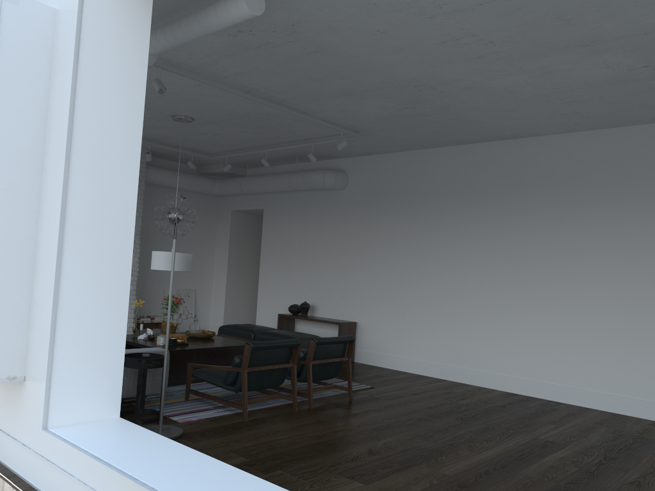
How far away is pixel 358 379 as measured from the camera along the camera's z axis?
7.32 meters

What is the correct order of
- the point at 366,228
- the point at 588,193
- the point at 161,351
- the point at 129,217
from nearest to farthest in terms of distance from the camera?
the point at 129,217 → the point at 161,351 → the point at 588,193 → the point at 366,228

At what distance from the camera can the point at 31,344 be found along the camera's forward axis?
11.5 feet

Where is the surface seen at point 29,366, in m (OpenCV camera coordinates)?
(-1.84, 0.75, 3.51)

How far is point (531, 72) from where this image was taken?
4994 mm

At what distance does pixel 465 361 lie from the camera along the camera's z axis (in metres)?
7.53

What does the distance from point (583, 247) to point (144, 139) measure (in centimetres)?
640

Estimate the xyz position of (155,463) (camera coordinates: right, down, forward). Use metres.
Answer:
(-0.65, 0.83, 2.15)

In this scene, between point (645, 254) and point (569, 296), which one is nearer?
point (645, 254)

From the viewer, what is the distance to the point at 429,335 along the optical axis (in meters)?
7.92

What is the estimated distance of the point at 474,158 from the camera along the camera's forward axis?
302 inches

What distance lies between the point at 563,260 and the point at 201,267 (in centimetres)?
679

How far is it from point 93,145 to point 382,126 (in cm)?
493

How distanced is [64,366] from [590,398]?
230 inches

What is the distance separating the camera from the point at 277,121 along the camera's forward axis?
721cm

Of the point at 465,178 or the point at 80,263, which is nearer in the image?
the point at 80,263

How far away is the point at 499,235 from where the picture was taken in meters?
7.35

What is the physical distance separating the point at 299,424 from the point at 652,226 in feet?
14.3

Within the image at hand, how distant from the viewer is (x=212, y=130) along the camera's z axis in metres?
7.92

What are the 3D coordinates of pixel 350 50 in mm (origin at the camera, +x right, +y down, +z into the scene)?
(195, -1636, 4749)

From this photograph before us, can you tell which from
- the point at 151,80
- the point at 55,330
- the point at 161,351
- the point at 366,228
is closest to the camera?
the point at 55,330

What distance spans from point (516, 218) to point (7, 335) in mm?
5824

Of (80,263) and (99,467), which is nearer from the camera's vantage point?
(80,263)
